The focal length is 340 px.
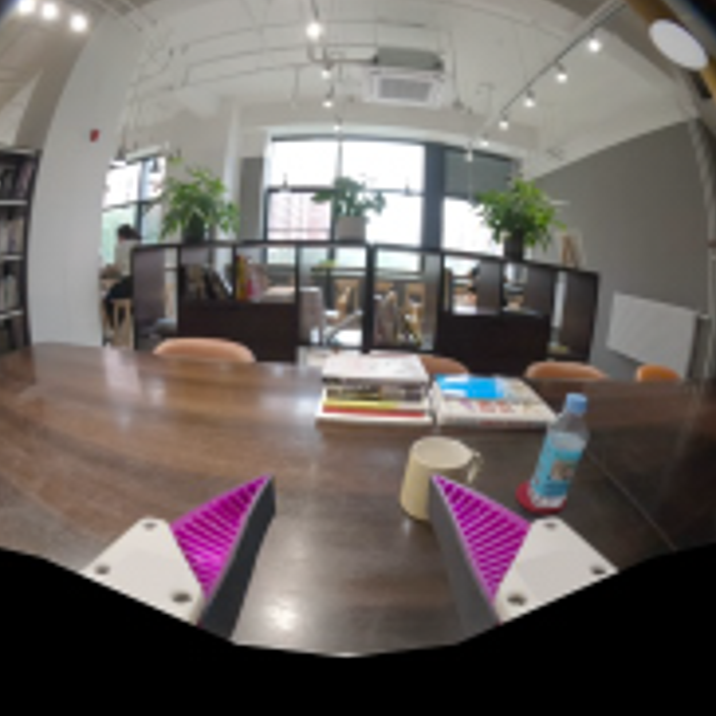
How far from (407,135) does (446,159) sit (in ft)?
2.871

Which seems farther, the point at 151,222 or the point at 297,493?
the point at 151,222

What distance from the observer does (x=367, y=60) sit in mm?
2475

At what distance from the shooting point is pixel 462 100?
4.341m

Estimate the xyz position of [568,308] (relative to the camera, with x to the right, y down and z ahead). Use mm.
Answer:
(1497, -334, 2094)

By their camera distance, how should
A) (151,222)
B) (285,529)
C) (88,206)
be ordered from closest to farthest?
(285,529) < (88,206) < (151,222)

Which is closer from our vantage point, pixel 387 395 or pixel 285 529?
pixel 285 529

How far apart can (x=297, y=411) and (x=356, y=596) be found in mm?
488

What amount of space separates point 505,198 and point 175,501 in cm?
212.6

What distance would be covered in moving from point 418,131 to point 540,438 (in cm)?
612.0

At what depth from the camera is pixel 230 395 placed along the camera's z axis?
79.9cm

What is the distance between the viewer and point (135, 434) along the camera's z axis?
556mm

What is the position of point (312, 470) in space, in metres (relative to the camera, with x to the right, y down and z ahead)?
(-0.071, 0.179, 0.528)

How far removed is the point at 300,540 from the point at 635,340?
162.74 inches

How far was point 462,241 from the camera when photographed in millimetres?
5997

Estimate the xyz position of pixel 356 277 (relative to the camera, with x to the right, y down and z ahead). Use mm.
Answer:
(-29, -1402, 5888)

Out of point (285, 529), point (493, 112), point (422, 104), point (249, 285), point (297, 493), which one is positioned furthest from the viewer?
point (493, 112)

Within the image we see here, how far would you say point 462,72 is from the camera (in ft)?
11.326

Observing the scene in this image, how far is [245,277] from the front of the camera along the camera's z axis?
1800 millimetres

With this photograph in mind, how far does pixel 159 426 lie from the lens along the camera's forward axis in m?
0.602

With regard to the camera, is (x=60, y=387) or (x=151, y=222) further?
(x=151, y=222)

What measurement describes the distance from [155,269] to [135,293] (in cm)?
27.5

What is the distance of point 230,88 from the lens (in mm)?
4079
